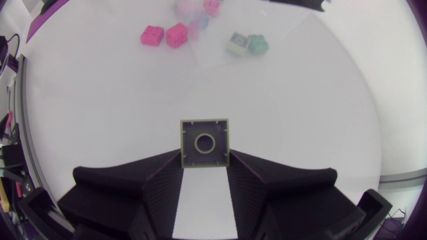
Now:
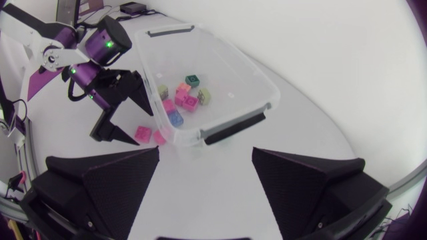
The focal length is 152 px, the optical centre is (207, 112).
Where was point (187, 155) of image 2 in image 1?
[210, 62]
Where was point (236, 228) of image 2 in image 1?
hidden
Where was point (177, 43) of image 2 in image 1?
out of view
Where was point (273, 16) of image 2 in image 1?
out of view
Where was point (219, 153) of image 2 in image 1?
[251, 66]
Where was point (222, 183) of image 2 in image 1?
[254, 104]
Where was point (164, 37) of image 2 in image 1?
out of view
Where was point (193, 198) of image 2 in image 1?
hidden
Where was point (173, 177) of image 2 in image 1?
[188, 89]
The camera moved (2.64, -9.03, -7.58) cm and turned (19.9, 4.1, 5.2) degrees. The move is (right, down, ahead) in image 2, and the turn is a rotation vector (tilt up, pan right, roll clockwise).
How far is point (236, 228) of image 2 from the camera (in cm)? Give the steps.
Match in image 1: hidden, so can't triangulate
Depth by eye ≈ 24.0 cm
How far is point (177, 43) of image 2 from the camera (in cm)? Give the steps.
Match in image 1: out of view, so can't triangulate
Depth by eye ≈ 35.8 cm
